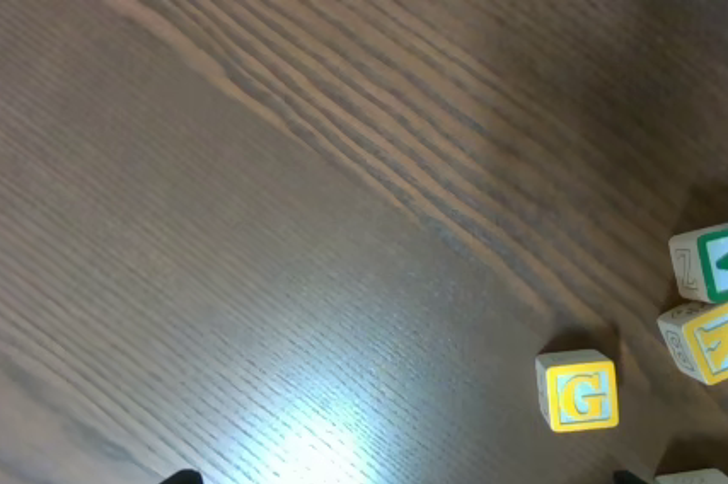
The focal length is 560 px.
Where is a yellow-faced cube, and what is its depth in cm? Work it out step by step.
Location: (577, 377)
Endpoints: (540, 394), (616, 387)
Span in the image = √((616 - 540)² + (394 - 387)²) = 76 px
Real span ≈ 3.3 cm
Depth = focal length × real span / span in the image = 560 × 3.3 / 76 = 24.3 cm
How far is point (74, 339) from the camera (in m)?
0.293
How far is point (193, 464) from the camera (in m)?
0.294
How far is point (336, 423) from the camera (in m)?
0.285
